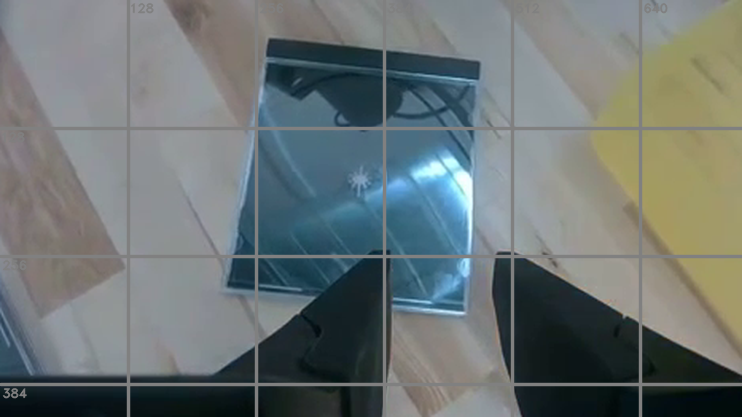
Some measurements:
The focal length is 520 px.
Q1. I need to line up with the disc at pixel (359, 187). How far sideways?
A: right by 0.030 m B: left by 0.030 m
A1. B

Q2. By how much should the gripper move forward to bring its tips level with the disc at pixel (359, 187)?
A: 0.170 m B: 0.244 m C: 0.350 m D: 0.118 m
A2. A

